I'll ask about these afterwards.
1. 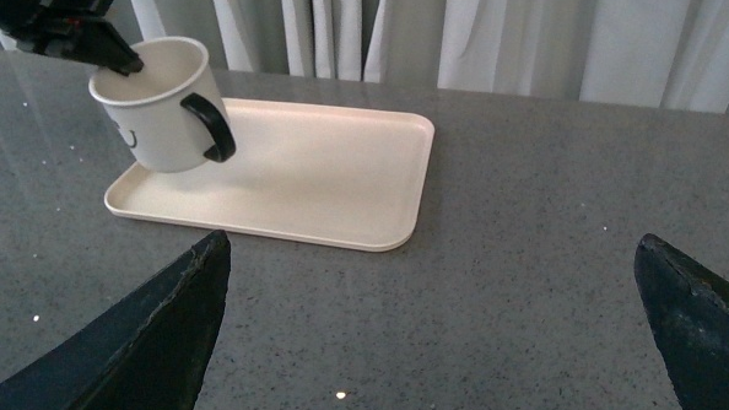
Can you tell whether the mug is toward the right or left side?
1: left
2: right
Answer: 1
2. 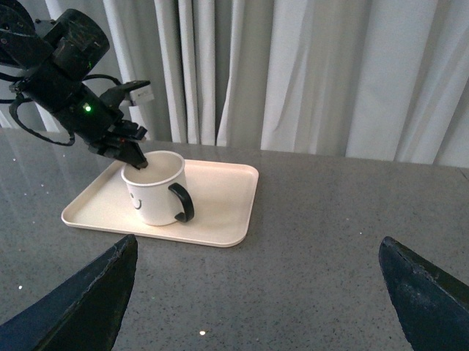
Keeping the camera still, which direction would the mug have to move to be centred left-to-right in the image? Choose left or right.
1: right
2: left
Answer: 1
